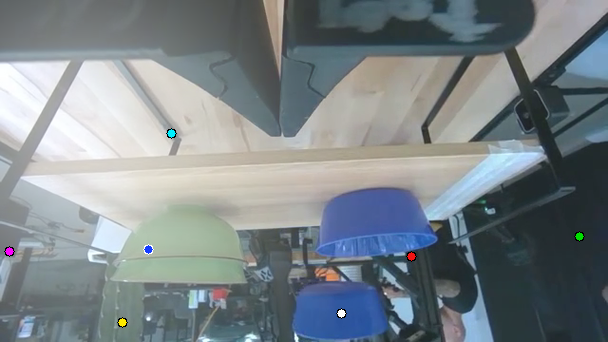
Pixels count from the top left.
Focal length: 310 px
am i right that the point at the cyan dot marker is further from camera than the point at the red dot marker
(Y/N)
N
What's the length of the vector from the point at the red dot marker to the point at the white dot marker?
~42.1cm
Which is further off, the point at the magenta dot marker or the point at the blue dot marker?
the point at the magenta dot marker
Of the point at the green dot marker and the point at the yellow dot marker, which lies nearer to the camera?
the point at the yellow dot marker
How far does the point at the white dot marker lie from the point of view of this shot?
~34.4cm
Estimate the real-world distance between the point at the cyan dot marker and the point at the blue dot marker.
~23.5cm
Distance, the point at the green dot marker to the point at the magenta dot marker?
~433.8cm
